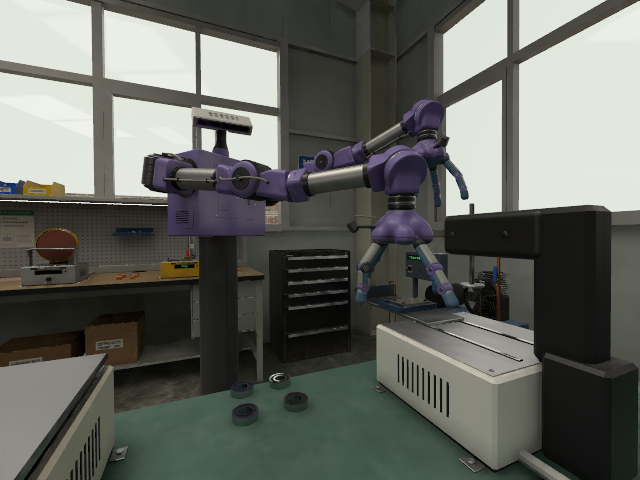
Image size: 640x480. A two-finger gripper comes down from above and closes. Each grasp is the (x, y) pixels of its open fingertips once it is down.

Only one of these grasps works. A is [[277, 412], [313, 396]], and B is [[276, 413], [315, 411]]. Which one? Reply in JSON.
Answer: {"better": "A", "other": "slips"}

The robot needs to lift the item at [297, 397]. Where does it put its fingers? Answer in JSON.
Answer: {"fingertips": [[277, 405], [314, 403]]}

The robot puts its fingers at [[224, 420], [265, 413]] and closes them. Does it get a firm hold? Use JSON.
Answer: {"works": true}

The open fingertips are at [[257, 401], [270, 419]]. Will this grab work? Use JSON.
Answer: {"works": false, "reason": "misses"}

